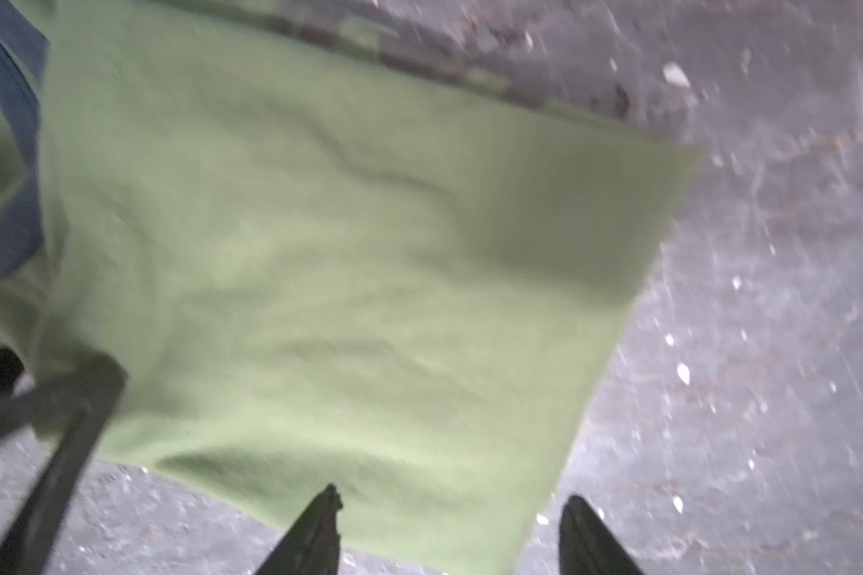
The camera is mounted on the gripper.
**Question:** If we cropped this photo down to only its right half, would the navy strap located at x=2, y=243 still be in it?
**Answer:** no

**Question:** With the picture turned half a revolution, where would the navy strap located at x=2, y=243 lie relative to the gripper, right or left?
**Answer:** right

